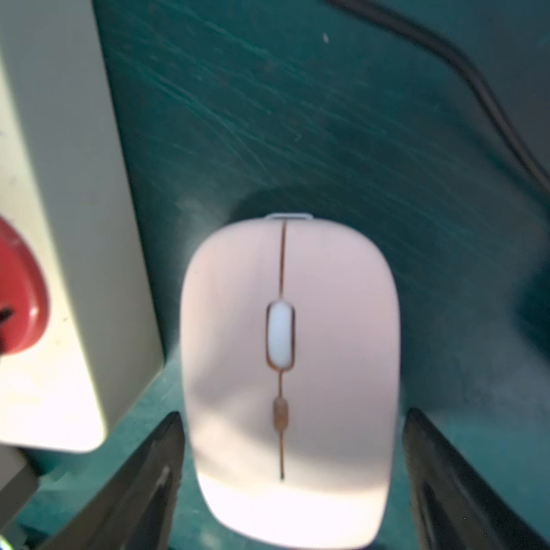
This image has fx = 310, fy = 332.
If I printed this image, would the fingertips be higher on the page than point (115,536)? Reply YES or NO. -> YES
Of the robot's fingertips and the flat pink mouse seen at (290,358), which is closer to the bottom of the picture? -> the robot's fingertips
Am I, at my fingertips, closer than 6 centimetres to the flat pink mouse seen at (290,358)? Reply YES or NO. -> YES
